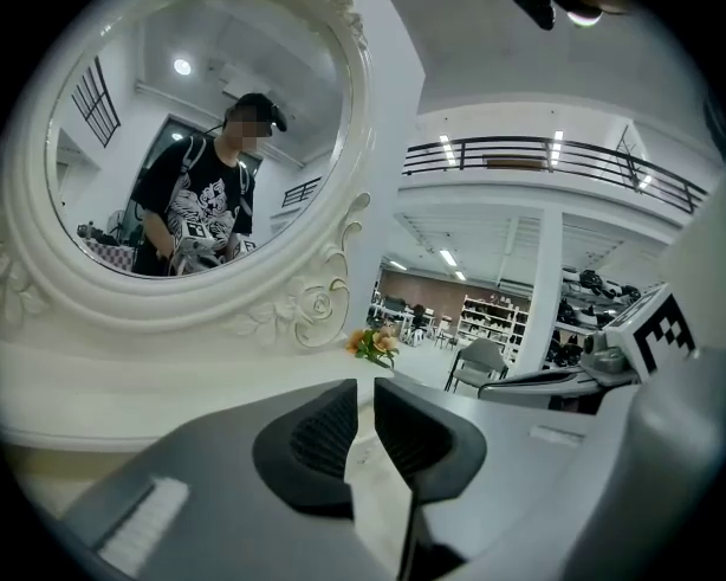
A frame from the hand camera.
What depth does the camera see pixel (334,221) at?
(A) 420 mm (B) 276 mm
(B)
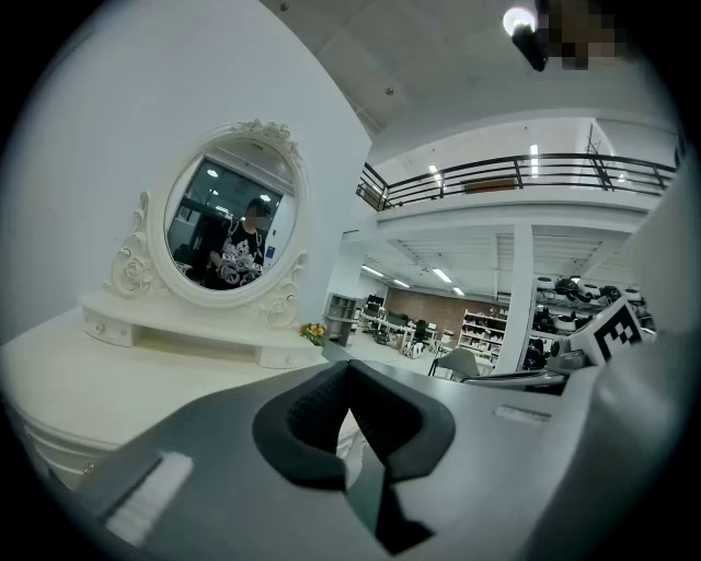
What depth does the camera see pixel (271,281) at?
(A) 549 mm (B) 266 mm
(A)
